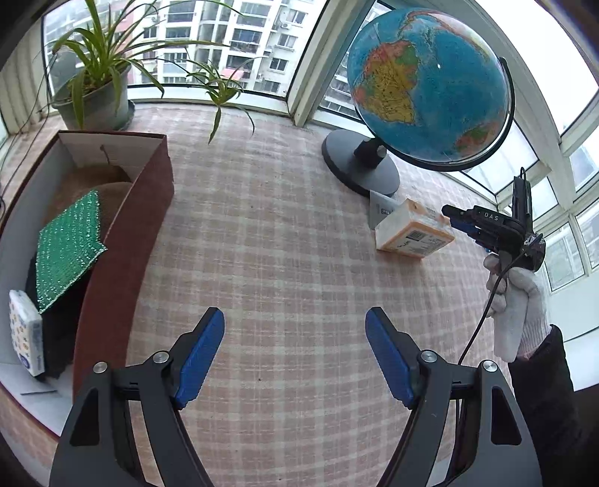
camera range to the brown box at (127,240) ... 16.7 centimeters
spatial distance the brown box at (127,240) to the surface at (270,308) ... 16.9 centimeters
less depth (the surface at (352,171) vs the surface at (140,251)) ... The surface at (140,251)
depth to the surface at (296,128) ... 41.3 centimeters
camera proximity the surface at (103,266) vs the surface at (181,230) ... The surface at (103,266)
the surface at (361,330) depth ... 28.1 centimeters
